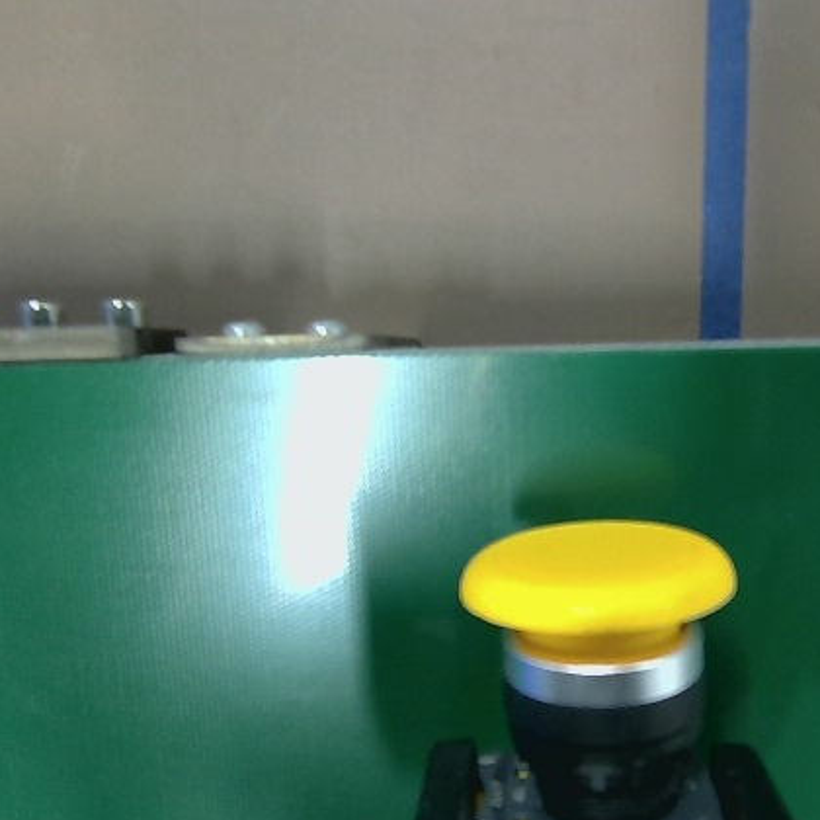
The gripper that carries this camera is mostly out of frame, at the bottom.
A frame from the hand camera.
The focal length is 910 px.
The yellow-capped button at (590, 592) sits 5 centimetres from the gripper's fingertips.
